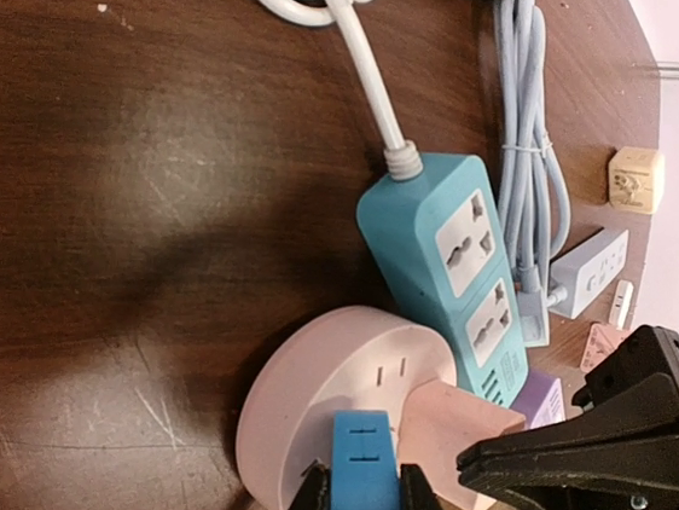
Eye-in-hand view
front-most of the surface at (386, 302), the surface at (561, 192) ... The surface at (386, 302).
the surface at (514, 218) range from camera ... 210 millimetres.
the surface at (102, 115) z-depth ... 96 millimetres.
